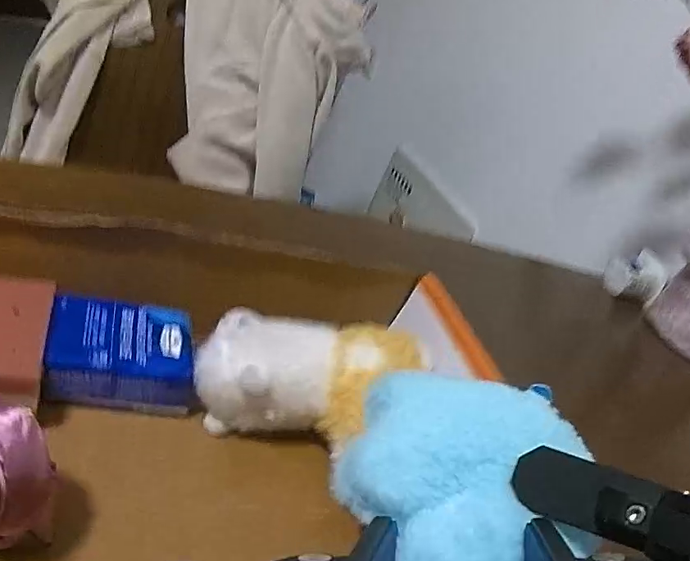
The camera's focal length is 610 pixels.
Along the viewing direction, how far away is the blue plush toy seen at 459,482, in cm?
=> About 14.8cm.
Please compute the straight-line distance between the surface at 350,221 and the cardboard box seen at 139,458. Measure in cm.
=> About 35.5cm.
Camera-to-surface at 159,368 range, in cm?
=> About 27.5cm.
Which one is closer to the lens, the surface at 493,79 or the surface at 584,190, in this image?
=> The surface at 584,190.
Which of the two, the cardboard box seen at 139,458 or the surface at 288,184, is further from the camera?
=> The surface at 288,184.
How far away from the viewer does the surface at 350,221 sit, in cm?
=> About 57.0cm.
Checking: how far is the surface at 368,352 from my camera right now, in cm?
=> About 28.9cm.
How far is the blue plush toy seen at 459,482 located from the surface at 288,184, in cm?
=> About 90.7cm.
